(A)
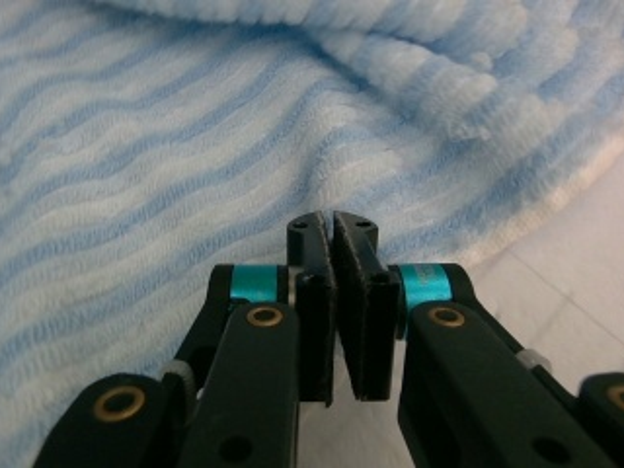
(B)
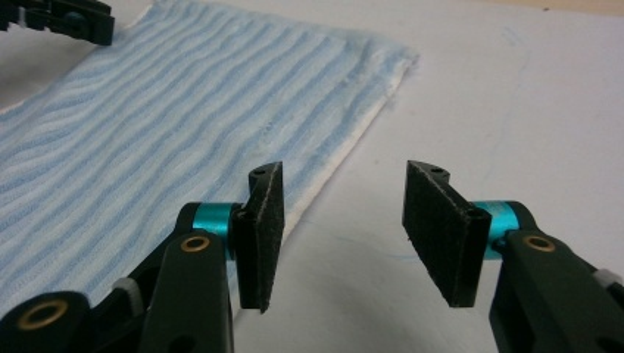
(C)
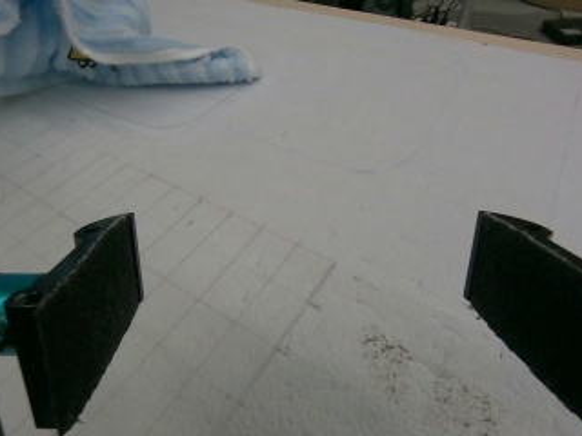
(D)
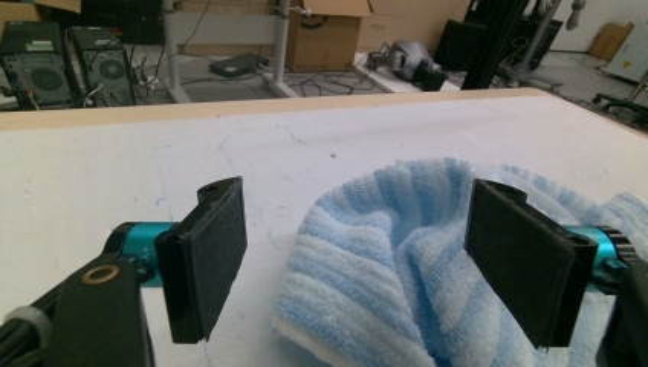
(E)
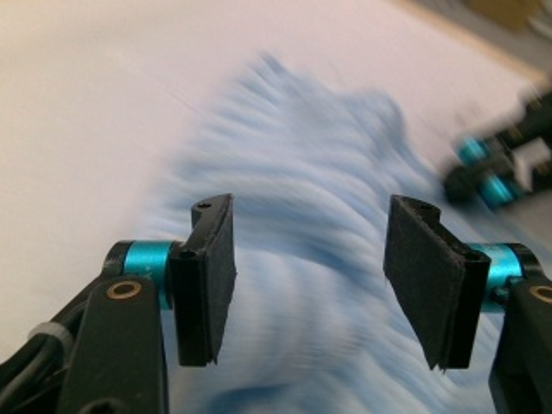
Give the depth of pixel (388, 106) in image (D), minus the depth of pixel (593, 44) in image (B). 25.0 centimeters
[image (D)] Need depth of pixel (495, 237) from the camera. 8.6 centimeters
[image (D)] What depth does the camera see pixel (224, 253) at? 8.4 centimeters
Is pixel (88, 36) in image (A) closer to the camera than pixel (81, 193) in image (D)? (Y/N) Y
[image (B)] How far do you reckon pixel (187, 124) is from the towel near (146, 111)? 4.0 centimeters
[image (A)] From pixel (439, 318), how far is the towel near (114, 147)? 10.7 centimeters
